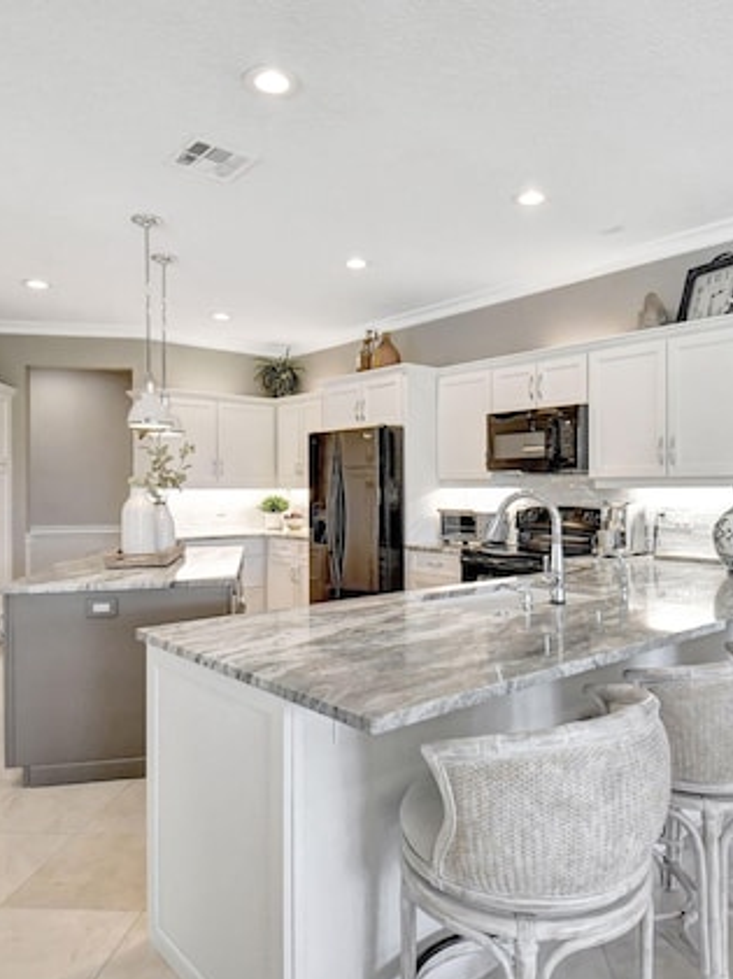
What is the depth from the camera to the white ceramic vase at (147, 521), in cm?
362.3
